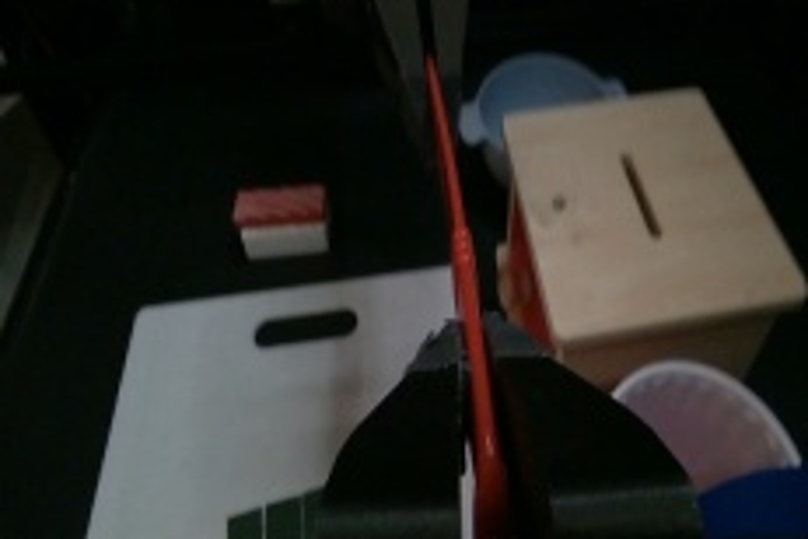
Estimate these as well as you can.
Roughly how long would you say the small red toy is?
About 2.7 inches.
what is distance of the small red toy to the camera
About 16.6 inches.
